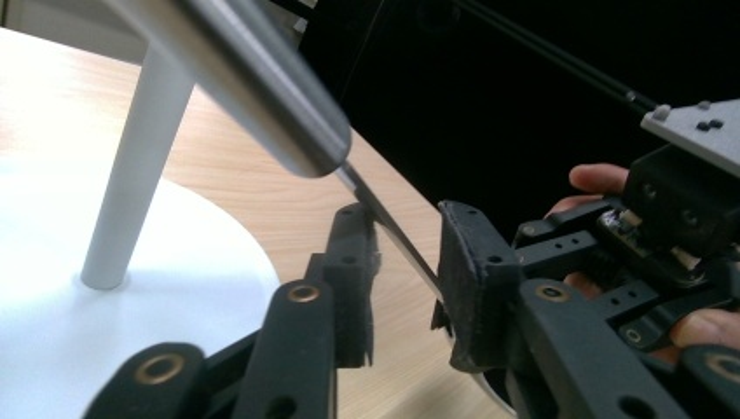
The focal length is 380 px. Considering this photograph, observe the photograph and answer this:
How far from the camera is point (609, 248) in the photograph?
0.612 feet

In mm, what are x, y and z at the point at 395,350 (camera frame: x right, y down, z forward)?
(20, 110, 296)

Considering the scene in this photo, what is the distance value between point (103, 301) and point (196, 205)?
0.106m

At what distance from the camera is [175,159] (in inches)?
13.21

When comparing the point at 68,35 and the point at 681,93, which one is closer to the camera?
the point at 681,93

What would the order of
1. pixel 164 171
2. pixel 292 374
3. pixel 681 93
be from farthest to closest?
pixel 681 93 > pixel 164 171 > pixel 292 374

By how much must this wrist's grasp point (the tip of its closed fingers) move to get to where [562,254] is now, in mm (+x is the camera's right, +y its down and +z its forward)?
(83, 14, 67)

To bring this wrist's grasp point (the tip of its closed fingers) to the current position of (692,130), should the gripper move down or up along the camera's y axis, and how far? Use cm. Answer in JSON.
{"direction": "up", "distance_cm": 4.0}

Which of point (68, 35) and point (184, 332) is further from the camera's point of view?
point (68, 35)

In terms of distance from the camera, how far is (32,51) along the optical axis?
0.349m

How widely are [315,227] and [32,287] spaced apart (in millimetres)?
222

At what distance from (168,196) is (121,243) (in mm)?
100

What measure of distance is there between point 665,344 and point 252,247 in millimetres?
246

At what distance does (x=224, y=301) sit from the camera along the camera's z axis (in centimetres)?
23.2

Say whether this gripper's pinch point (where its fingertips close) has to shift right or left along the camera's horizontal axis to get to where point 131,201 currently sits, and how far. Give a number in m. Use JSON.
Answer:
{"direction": "left", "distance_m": 0.118}

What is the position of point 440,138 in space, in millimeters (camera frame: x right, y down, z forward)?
(228, -231, 1231)

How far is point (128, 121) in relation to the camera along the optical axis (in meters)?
0.154

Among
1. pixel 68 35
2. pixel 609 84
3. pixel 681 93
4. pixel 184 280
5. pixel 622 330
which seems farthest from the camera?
pixel 68 35

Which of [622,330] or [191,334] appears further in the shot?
[191,334]

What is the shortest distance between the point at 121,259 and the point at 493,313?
0.188 m

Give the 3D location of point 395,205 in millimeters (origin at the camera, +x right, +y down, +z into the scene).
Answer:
(35, -7, 527)

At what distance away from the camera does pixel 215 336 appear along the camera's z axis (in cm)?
21.0

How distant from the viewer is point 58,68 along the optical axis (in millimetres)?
350

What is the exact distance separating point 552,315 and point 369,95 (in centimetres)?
141.2

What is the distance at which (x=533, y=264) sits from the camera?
0.585 ft

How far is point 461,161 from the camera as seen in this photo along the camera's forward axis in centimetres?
118.7

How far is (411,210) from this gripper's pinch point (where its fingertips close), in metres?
0.434
